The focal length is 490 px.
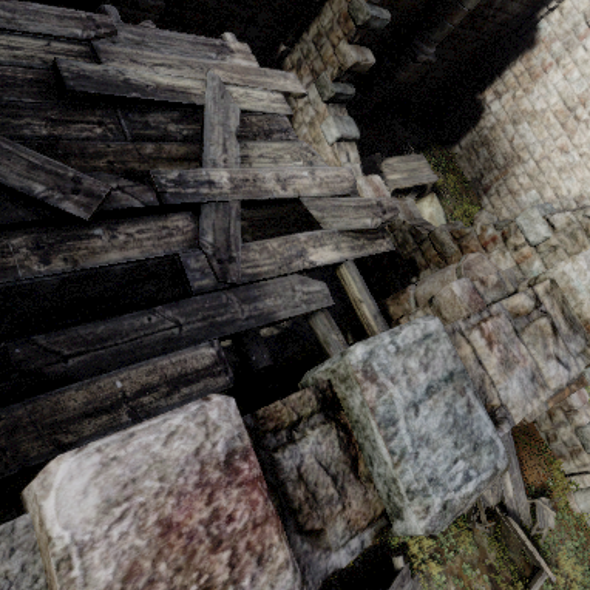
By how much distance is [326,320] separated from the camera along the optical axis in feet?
15.2

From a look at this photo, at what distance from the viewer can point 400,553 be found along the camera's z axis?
10.1 m

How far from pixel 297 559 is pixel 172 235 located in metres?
2.93

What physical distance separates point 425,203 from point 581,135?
19.4 feet

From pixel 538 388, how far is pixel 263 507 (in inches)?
77.9

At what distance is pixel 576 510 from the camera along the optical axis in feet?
44.6

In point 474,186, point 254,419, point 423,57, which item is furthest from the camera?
point 474,186

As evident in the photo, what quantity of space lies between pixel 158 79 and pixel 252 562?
14.9 feet

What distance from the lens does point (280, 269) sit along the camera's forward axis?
458 centimetres

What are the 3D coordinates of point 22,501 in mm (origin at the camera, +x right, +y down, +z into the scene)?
(-763, 571, 1572)

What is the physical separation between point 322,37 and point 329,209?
28.9 feet

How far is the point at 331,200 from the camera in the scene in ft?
17.2

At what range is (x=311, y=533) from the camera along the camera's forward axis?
1879mm

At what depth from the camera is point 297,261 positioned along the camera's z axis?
4.73 m

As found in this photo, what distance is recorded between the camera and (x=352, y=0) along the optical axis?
430 inches

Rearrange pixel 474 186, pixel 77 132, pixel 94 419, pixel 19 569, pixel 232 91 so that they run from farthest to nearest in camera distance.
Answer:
pixel 474 186, pixel 232 91, pixel 77 132, pixel 94 419, pixel 19 569

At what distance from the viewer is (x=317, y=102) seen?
12.5m

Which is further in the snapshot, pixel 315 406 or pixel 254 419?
pixel 315 406

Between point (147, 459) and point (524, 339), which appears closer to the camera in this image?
point (147, 459)

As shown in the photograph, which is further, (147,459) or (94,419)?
(94,419)

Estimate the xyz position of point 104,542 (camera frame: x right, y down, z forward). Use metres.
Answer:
(-0.48, 0.62, 1.41)

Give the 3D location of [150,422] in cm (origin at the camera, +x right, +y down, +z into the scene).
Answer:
(-42, 37, 159)

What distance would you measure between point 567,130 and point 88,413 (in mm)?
18039
